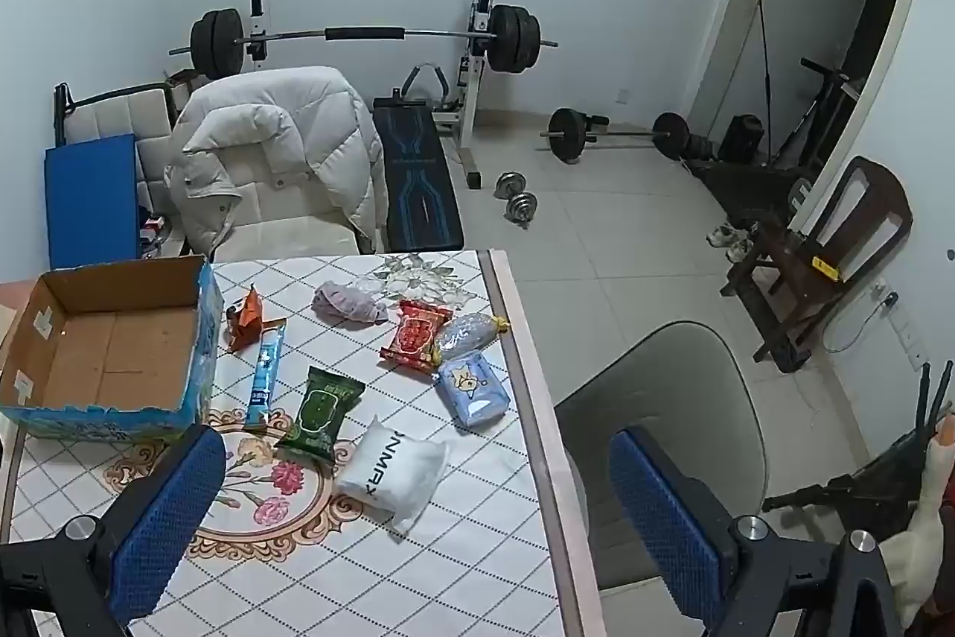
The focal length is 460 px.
Query: If the photo were rotated a quarter turn counterclockwise, would the box located at x=112, y=354 end up nearer the bottom or top?
Result: Bottom.
Query: To push the box located at x=112, y=354 aside, should the gripper travel along the right or left part of the frame?
Result: Left.
Query: Which vertical edge of the picture, left or right, is nearest to the green packet located at x=330, y=394?
Result: Left.
